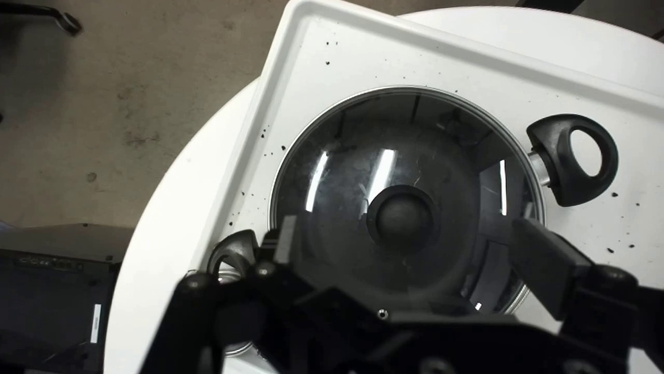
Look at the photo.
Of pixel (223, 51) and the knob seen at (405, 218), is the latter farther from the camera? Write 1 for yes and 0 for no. 0
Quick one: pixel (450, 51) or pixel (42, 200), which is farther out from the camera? pixel (42, 200)
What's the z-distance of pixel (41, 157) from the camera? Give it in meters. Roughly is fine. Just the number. 1.3
